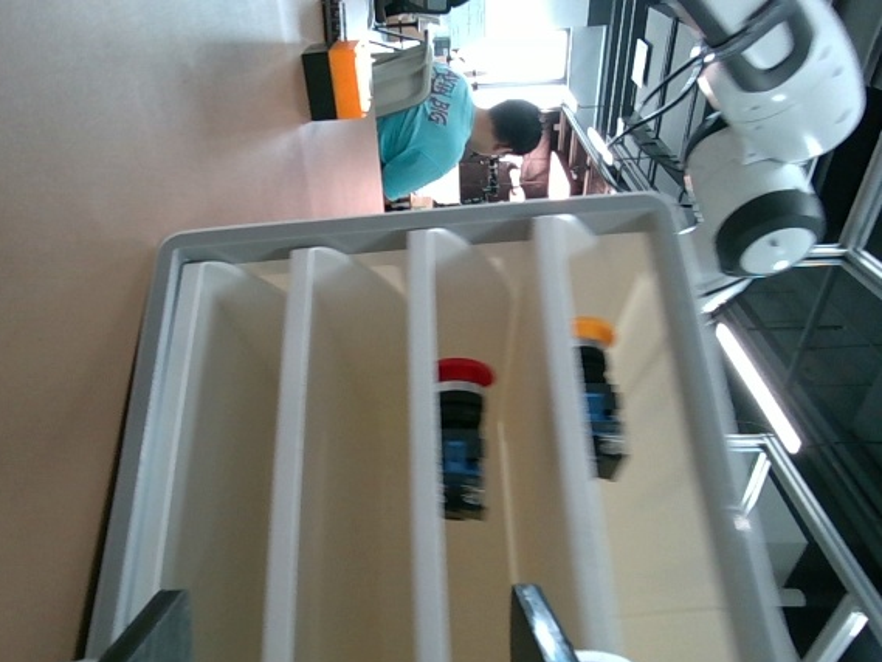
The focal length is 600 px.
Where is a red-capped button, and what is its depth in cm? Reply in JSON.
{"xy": [461, 437], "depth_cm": 29.0}
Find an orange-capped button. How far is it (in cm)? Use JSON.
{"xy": [600, 406], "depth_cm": 28.5}
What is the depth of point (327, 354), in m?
0.342
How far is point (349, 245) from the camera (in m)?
0.337
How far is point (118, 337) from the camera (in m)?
0.301
